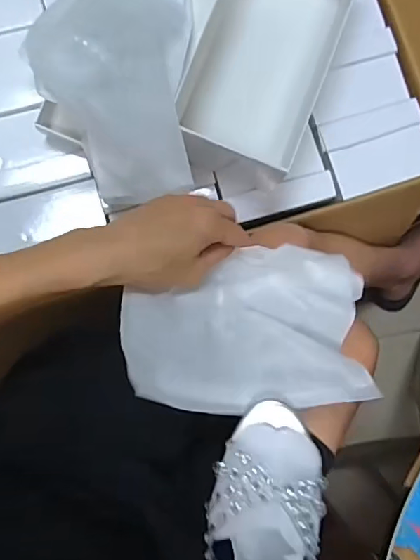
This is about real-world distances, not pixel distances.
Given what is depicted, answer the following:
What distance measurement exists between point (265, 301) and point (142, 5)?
0.37 m

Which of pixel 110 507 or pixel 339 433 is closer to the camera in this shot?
pixel 110 507

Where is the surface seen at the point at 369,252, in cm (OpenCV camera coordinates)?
(24.1, -4.2, 73.5)

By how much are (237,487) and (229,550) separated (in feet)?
0.17

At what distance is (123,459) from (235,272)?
0.799ft

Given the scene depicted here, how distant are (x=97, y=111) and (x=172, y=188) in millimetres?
102

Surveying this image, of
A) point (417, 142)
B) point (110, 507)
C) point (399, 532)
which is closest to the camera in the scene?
point (399, 532)

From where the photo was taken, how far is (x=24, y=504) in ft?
1.44

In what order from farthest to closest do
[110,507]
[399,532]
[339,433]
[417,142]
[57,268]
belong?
[417,142]
[339,433]
[110,507]
[399,532]
[57,268]

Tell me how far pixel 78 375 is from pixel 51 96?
0.30 meters

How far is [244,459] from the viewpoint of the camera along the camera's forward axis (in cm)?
38.3

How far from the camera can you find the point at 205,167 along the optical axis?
59.8cm

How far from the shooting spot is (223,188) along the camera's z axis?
0.61 metres

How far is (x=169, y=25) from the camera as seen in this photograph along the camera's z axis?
0.55m

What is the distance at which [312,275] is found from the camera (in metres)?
0.45

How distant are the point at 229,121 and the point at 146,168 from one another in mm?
170

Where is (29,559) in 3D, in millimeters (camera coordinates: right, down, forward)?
(-133, 206, 377)

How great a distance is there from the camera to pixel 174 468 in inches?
20.83

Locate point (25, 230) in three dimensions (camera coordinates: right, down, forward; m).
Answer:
(-0.220, -0.059, 0.588)

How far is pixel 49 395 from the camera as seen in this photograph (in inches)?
21.22

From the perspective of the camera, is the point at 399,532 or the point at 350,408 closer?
the point at 399,532

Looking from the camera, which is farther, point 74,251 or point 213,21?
point 213,21

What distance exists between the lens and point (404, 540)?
0.41 metres
